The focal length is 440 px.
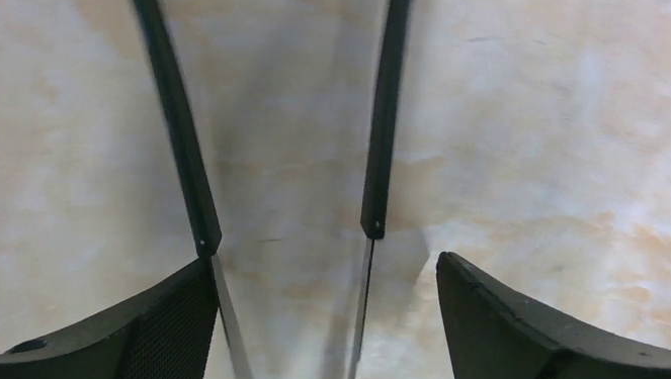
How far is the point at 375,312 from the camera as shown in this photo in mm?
161

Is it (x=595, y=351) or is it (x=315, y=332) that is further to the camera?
(x=315, y=332)

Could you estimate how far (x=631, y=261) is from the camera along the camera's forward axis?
0.558 ft

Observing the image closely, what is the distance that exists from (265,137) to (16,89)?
0.260 ft

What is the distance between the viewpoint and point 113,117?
14.1 centimetres

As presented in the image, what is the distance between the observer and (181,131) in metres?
0.144

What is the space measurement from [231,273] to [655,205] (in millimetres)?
162

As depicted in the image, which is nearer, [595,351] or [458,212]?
[595,351]

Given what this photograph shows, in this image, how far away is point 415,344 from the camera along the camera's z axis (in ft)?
0.540

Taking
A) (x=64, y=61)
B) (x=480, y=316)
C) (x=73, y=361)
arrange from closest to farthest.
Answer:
(x=73, y=361) → (x=480, y=316) → (x=64, y=61)

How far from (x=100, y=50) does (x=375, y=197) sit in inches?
4.00

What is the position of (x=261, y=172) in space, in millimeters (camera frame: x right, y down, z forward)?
(-25, -6, 149)

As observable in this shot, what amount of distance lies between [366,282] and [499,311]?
6.8cm

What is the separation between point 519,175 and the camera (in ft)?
0.525

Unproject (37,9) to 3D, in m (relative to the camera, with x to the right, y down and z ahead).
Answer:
(-0.092, -0.055, 0.134)

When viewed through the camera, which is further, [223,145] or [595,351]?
[223,145]

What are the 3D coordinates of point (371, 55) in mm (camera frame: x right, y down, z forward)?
(12, -45, 148)

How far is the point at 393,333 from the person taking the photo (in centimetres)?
16.3

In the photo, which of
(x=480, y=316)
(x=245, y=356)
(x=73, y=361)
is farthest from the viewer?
(x=245, y=356)

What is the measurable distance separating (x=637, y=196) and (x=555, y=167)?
3.6 centimetres

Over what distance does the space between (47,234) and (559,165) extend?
18.1 cm

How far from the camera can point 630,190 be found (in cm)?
16.6

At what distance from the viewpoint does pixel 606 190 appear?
16.5 cm
